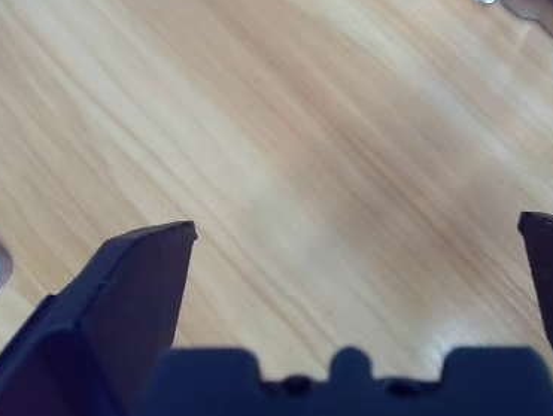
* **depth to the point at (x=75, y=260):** 10.0 in
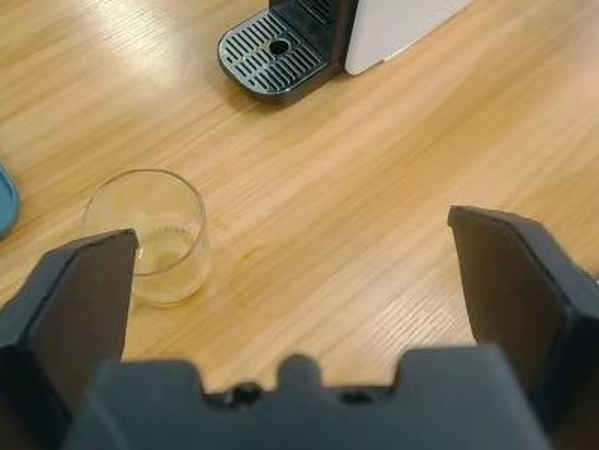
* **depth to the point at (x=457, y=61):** 18.0 in
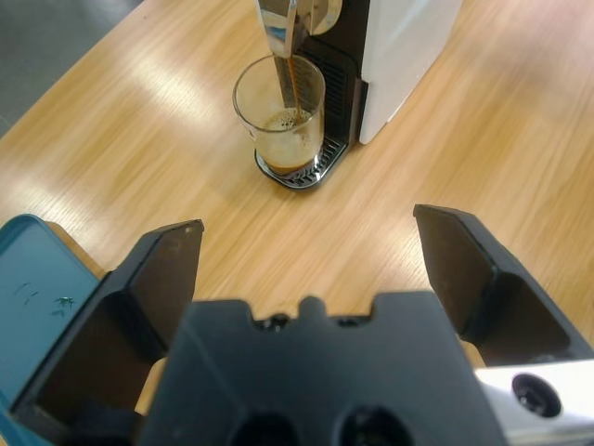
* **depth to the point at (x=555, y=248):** 10.7 in
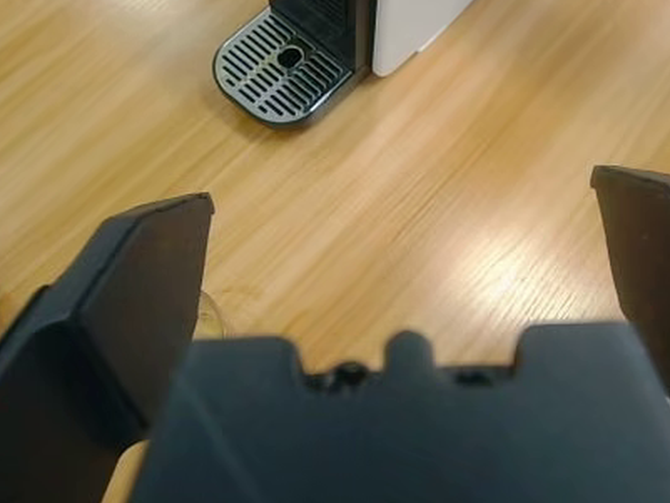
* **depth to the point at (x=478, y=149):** 14.5 in
